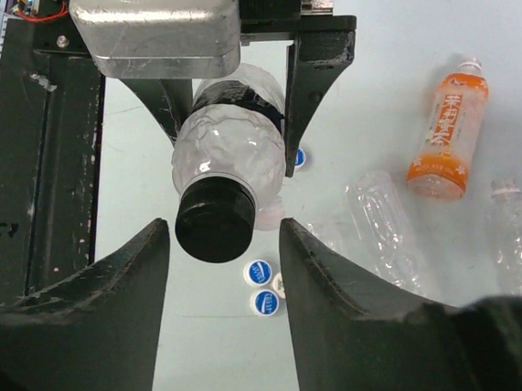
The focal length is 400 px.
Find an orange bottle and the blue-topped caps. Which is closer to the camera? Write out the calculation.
Orange bottle: pixel (449, 132), depth ≈ 48.8 cm
Blue-topped caps: pixel (257, 271), depth ≈ 43.8 cm
Compare the depths: 43.8 < 48.8
Closer: blue-topped caps
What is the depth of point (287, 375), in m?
0.426
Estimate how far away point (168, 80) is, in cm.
18.6
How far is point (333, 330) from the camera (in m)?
0.072
